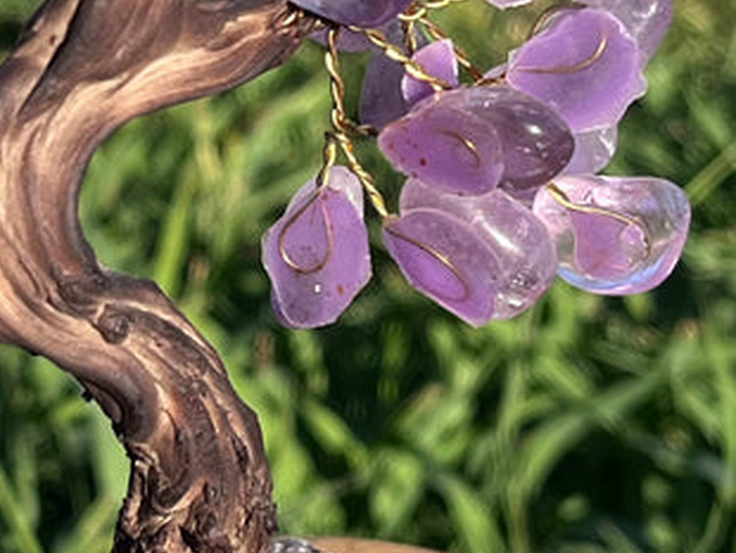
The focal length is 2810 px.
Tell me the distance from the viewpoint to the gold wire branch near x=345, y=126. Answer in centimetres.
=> 30.5 cm
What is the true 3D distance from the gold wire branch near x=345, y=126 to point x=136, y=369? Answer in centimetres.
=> 3.5 cm
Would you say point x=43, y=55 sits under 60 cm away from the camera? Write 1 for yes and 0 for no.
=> 1
